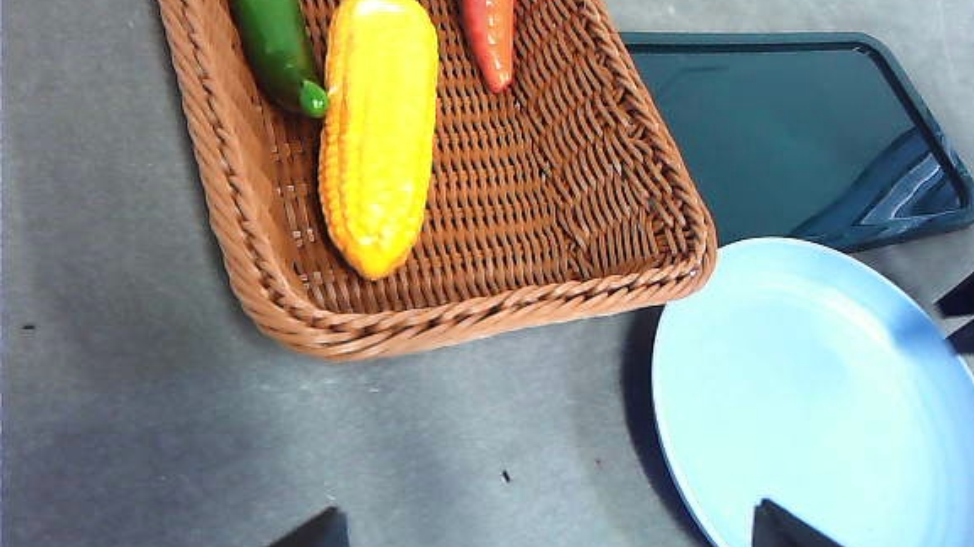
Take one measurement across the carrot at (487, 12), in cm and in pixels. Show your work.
Real size ≈ 2.5 cm
Opposite edges: (462, 14), (513, 12)
Size in the image = √((513 − 462)² + (14 − 12)²) = 51 px
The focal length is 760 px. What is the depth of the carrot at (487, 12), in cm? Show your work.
Distance from the camera = focal length × real size ÷ size in the image = 760 × 2.5 ÷ 51 = 37.3 cm
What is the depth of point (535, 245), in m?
0.36
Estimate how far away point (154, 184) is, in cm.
32.4
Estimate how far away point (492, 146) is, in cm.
38.2
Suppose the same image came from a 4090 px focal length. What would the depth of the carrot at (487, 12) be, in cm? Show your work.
Distance from the camera = focal length × real size ÷ size in the image = 4090 × 2.5 ÷ 51 = 200.5 cm
